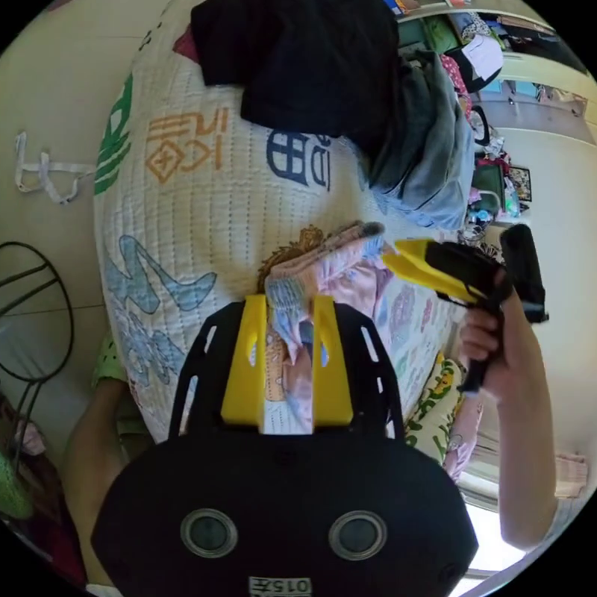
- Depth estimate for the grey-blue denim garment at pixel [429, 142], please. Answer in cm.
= 13.9
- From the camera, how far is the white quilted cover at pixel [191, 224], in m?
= 0.109
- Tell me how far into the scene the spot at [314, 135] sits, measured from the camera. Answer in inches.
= 5.6
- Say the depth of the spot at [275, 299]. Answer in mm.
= 139
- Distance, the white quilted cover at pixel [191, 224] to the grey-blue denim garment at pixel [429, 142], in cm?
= 21.6
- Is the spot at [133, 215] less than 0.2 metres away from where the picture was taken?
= yes
